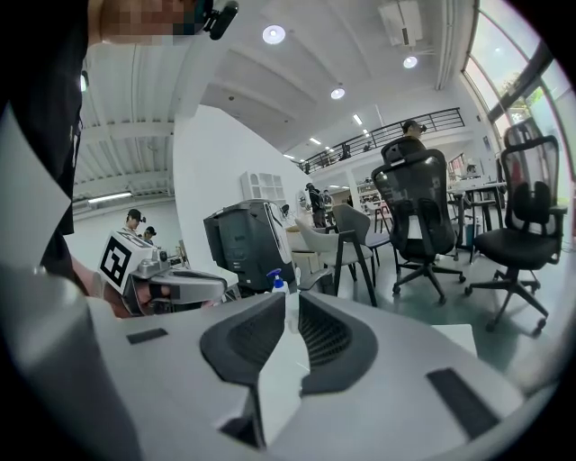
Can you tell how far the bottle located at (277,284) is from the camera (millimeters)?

393 mm.

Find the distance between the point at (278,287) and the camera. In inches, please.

15.4 in.

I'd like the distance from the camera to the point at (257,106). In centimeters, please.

426.5 cm.

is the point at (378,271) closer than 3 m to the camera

Yes.

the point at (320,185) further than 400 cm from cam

Yes.

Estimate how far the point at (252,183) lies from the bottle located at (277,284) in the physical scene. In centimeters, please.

265.0 cm.

